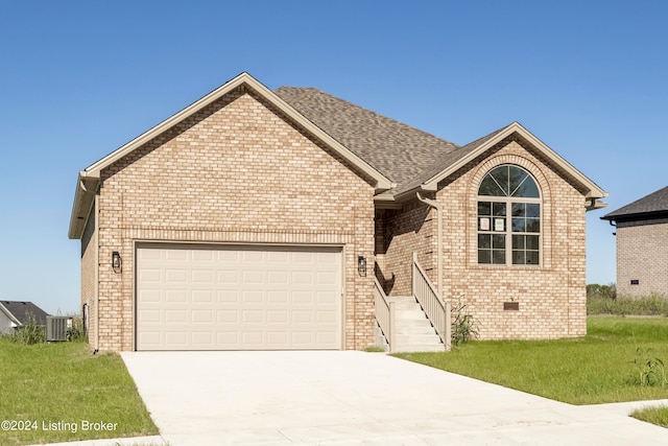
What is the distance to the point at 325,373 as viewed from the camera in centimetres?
1638

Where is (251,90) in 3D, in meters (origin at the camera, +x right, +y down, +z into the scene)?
(-2.08, -3.32, 21.89)

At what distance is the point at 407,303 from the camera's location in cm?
2347

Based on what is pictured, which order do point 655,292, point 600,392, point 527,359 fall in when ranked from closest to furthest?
point 600,392 < point 527,359 < point 655,292

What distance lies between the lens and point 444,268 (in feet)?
78.1

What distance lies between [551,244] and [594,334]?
11.6ft

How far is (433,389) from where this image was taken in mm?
14406

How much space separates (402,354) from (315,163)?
17.6 ft

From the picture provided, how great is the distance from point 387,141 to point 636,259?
19.8 meters

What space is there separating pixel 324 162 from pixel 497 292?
20.7ft

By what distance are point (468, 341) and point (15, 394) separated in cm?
1314

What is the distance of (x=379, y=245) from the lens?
26.6m

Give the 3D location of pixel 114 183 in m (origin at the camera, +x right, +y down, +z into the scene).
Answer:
(-5.21, -0.94, 20.70)

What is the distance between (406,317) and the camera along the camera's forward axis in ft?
73.9

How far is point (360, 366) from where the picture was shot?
17.7 meters

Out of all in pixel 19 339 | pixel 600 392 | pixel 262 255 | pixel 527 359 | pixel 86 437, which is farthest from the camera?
pixel 19 339

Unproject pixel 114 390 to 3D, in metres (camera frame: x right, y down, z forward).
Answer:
(-3.46, 2.63, 13.73)

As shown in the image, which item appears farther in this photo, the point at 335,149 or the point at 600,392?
the point at 335,149

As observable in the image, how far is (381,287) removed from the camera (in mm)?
24062

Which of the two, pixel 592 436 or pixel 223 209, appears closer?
pixel 592 436

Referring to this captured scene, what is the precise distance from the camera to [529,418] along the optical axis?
37.8 feet

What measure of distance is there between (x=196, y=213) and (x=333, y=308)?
4215 mm

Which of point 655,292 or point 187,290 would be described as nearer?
point 187,290
